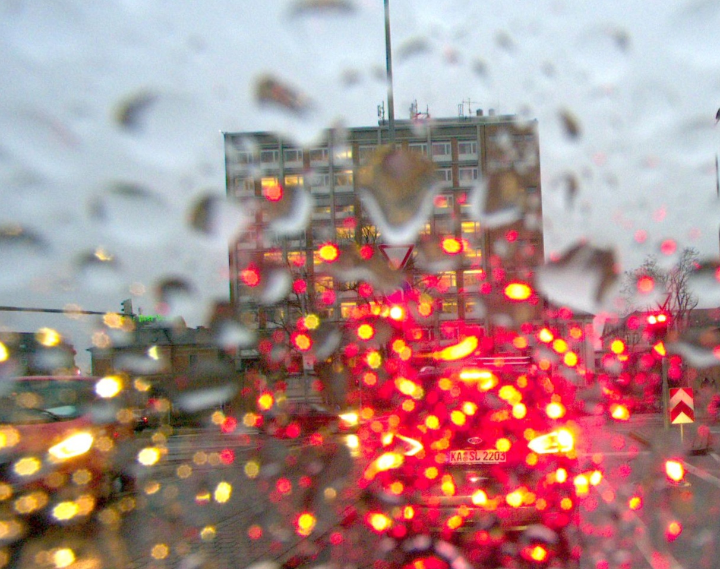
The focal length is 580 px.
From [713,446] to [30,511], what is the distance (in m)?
11.5

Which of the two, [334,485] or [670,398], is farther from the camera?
[670,398]

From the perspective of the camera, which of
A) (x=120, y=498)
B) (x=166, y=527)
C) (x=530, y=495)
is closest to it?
(x=530, y=495)

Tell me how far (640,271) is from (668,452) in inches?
154

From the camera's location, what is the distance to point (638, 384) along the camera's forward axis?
11.3 meters

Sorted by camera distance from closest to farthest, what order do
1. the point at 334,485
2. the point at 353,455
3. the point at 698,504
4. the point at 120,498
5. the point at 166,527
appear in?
the point at 166,527
the point at 334,485
the point at 120,498
the point at 698,504
the point at 353,455

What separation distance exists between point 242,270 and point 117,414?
78.5m

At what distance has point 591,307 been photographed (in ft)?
48.9

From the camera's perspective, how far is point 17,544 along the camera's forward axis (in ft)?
26.7

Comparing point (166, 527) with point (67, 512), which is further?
point (67, 512)

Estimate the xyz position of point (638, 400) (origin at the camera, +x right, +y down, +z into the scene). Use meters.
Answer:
(5.97, 2.36, 11.24)

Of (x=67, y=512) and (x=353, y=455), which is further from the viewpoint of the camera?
(x=353, y=455)

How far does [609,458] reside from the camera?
1116 cm

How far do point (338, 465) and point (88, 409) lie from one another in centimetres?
380

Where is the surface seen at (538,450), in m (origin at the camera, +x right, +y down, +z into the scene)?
(1.47, 1.34, 4.49)

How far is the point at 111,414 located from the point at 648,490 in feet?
32.0

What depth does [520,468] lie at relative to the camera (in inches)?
175

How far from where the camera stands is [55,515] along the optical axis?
837cm

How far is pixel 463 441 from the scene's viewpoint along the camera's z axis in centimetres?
466

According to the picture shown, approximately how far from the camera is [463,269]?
511 inches

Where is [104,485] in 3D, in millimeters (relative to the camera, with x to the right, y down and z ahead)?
(-3393, 2799, 8870)

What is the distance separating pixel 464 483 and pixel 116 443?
6152mm

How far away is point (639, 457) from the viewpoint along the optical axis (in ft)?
36.0
